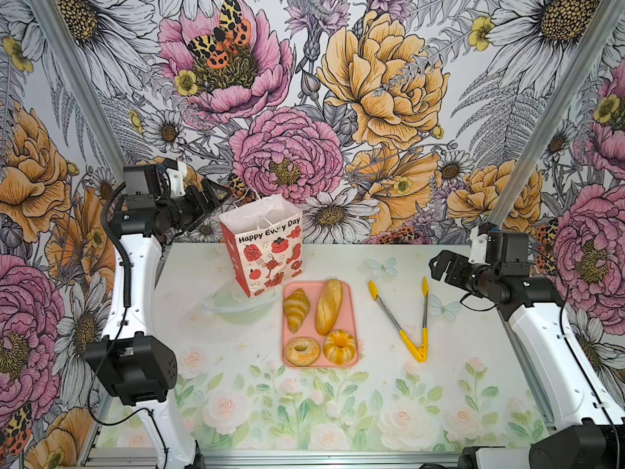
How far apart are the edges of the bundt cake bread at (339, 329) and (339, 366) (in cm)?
10.0
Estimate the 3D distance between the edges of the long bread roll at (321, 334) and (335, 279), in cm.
19.0
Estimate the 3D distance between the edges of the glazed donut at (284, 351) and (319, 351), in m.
0.10
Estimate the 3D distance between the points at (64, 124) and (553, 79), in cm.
119.6
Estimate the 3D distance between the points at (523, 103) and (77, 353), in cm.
131.0
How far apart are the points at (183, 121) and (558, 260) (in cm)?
107.4
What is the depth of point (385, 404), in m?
0.88
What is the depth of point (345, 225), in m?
1.22
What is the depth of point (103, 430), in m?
0.84
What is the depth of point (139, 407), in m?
0.55
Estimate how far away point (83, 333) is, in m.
0.86
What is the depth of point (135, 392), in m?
0.53
